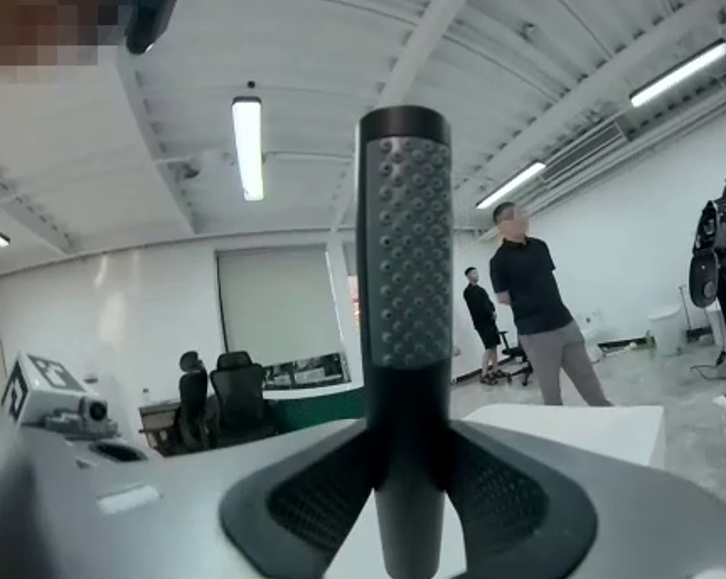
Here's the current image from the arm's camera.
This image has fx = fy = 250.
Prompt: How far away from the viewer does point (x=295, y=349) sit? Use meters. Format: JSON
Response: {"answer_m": 3.35}

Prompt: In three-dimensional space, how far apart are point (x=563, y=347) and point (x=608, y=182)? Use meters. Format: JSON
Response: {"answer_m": 2.80}

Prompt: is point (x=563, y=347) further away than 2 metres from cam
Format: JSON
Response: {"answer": false}

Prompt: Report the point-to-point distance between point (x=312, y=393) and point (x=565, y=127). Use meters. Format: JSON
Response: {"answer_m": 4.06}

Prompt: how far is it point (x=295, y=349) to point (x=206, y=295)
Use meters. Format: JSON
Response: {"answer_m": 1.33}

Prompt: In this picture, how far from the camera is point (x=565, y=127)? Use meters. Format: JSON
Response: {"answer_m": 1.99}

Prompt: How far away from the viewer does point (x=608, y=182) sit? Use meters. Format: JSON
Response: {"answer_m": 2.19}

